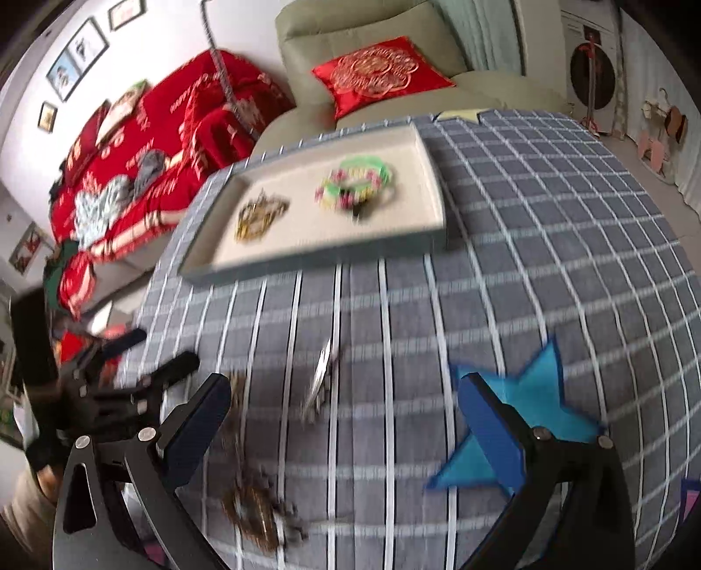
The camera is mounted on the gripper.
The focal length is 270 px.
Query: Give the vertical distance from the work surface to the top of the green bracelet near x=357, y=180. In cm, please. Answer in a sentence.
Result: Its top is 2.6 centimeters up.
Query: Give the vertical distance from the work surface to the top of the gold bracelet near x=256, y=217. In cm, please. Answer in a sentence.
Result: Its top is 2.0 centimeters up.
